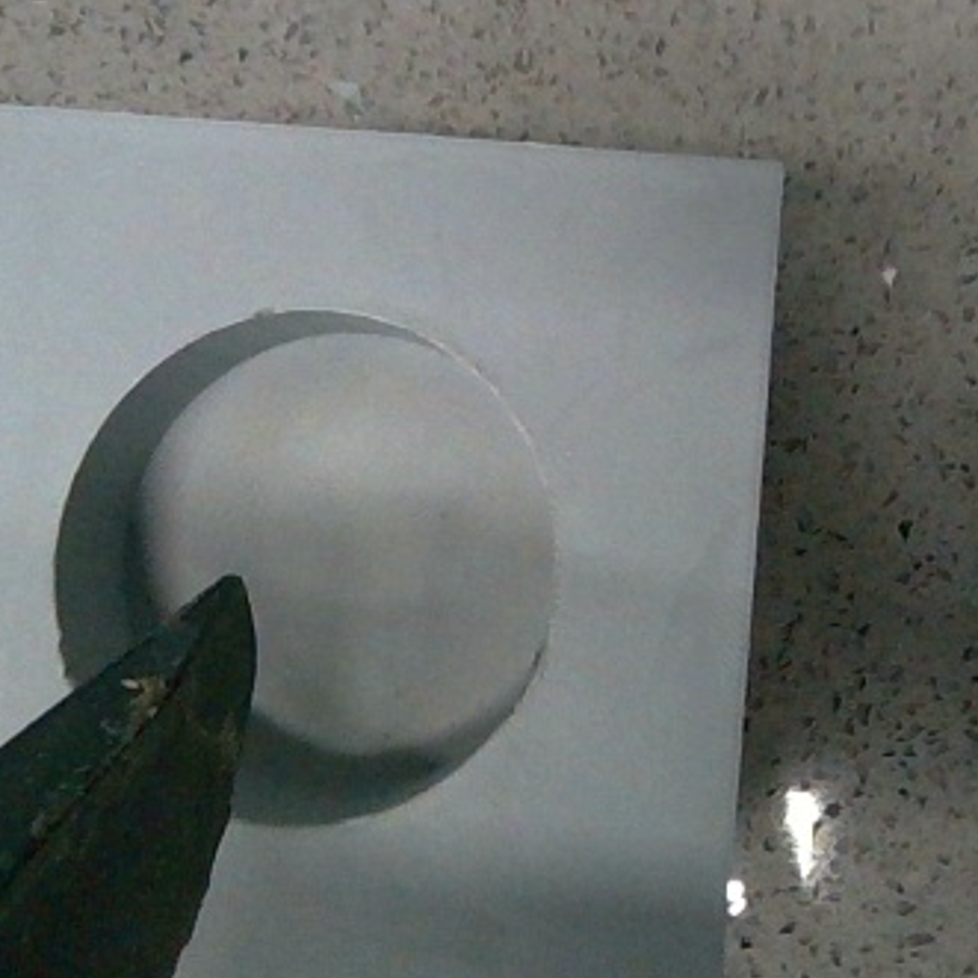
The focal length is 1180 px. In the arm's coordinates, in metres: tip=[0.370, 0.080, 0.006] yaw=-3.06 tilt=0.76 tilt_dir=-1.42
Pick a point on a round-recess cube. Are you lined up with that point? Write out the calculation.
Round-recess cube: pixel (619, 364)
Where the gripper would land if lowered straight down: (709, 610)
Error right in the picture ≈ -0.009 m
Error up in the picture ≈ 0.024 m
Picture right, in the arm's axes = (cos(yaw), sin(yaw)) = (cos(-3.06), sin(-3.06)) = (-0.997, -0.082)
Picture up, in the arm's axes = (-sin(yaw), cos(yaw)) = (0.082, -0.997)
Move = error right × picture right + error up × picture up = -0.009 × (-0.997, -0.082) + 0.024 × (0.082, -0.997) = (0.011, -0.023) m
Target = tip + move = (0.370, 0.080) + (0.011, -0.023) = (0.381, 0.057) m
Length of the move = √(0.011² + (-0.023)²) = 0.025 m
Lined up (within 0.02 m)? 0.025 ≥ 0.02, so no
